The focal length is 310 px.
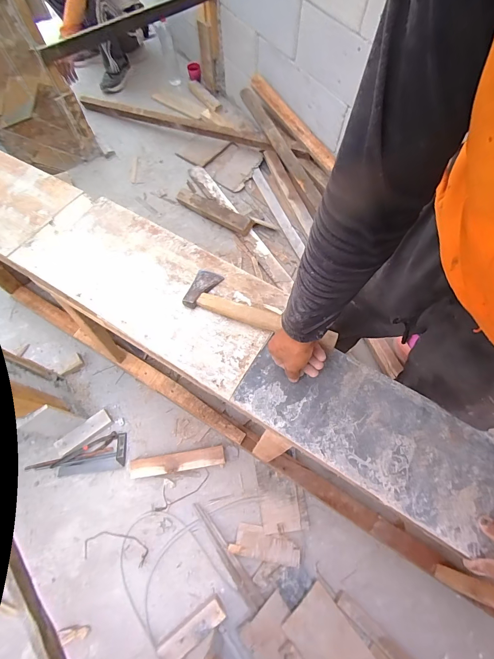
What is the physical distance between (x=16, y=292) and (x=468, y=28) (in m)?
1.58

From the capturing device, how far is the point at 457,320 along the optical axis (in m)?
0.42

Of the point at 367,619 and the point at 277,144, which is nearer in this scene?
the point at 367,619

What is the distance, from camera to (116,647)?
89.1 cm

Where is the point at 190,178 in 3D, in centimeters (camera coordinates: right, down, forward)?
(-30.7, -81.4, 169.2)

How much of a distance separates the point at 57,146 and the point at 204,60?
97.7 cm

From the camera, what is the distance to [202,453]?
3.549 ft

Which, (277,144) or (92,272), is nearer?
(92,272)

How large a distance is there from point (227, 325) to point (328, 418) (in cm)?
25.9

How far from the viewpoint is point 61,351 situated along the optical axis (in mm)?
1264

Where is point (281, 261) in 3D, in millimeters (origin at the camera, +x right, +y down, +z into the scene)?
(160, -317, 1462)

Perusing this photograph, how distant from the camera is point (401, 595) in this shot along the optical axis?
0.99 m

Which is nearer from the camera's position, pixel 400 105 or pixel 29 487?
pixel 400 105

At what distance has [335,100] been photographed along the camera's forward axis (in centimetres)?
132.5

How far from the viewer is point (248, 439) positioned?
1.05 meters

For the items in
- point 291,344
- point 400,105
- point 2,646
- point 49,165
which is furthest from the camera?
point 49,165

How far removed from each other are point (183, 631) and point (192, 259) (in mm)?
1040

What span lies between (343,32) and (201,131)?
2.673 ft

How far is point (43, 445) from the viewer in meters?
1.11

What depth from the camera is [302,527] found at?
1.01m

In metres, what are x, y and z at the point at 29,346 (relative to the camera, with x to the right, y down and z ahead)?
(-0.872, 0.068, 1.256)

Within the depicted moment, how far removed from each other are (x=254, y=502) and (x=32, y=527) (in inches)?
28.75

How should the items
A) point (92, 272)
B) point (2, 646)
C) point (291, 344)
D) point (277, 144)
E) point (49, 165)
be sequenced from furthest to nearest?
point (49, 165), point (277, 144), point (2, 646), point (92, 272), point (291, 344)
